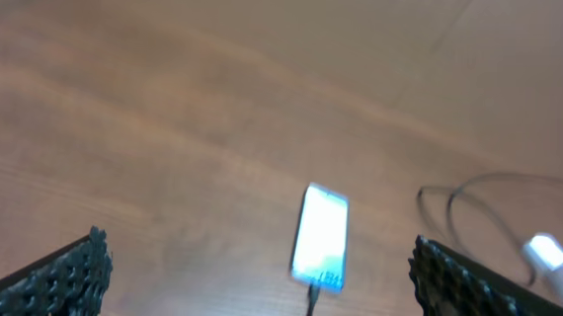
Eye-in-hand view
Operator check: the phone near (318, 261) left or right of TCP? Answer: right
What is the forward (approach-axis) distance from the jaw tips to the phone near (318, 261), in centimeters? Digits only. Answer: 25.4
